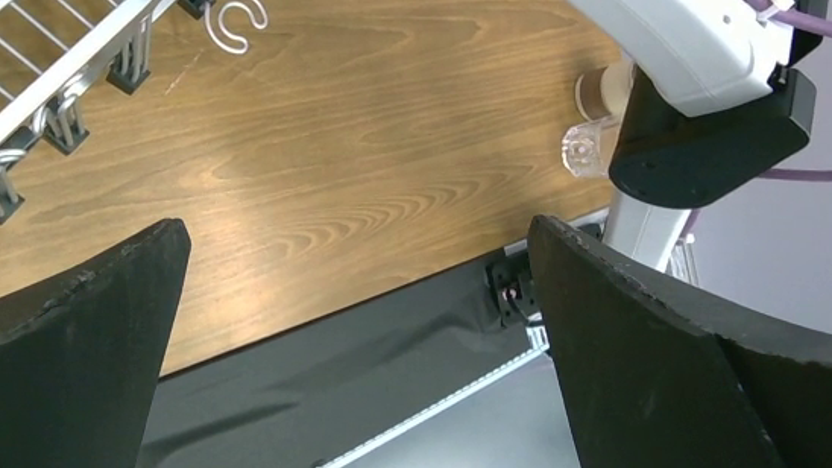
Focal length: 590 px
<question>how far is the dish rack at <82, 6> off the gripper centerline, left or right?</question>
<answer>0.204 meters left</answer>
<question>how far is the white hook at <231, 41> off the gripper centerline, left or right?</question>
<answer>0.110 meters left</answer>
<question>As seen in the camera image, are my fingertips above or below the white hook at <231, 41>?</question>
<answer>below</answer>
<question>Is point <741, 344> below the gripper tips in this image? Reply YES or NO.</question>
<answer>YES</answer>
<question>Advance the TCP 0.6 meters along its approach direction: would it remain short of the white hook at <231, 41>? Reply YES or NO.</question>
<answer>NO</answer>
